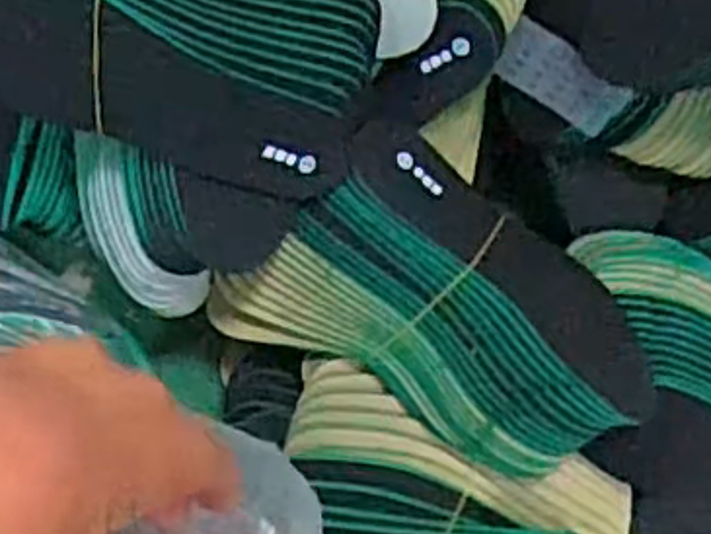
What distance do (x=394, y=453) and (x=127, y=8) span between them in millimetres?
332

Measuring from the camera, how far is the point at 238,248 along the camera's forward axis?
2.350 ft

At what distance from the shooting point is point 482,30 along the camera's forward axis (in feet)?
2.397

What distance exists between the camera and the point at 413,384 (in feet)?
2.439

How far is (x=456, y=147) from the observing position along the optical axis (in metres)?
0.786

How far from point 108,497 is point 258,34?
0.474 meters

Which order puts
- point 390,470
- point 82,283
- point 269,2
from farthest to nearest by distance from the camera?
1. point 82,283
2. point 390,470
3. point 269,2

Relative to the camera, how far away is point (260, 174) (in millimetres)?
701

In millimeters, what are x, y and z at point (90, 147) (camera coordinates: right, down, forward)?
(-164, -74, 714)

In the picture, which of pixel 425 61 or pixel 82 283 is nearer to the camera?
pixel 425 61

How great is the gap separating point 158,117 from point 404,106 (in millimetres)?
154

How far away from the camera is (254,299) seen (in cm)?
75.5

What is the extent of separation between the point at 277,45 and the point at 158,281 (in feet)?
0.554

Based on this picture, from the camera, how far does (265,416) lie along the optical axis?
2.733ft

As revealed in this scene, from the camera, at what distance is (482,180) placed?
2.769 ft

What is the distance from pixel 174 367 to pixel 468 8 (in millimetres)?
335

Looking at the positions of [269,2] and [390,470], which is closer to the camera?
[269,2]

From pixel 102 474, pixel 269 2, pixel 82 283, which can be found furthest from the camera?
pixel 82 283

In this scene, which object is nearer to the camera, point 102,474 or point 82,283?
point 102,474

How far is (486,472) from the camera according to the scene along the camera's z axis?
2.549 feet

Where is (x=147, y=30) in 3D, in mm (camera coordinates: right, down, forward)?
(-118, -134, 651)

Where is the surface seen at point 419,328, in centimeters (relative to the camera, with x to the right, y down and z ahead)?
(4.1, 3.9, 72.4)

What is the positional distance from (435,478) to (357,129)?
0.240 meters
